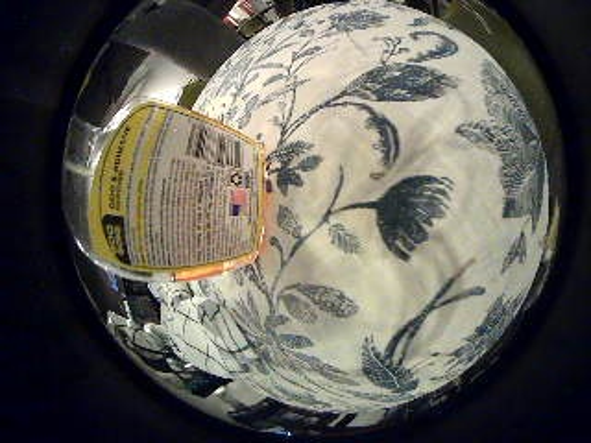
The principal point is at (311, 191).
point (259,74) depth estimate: 13.7 centimetres
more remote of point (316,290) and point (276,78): point (276,78)
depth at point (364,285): 5.4 centimetres
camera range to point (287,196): 8.3 centimetres
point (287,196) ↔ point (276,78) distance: 12.2 centimetres
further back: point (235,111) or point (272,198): point (235,111)
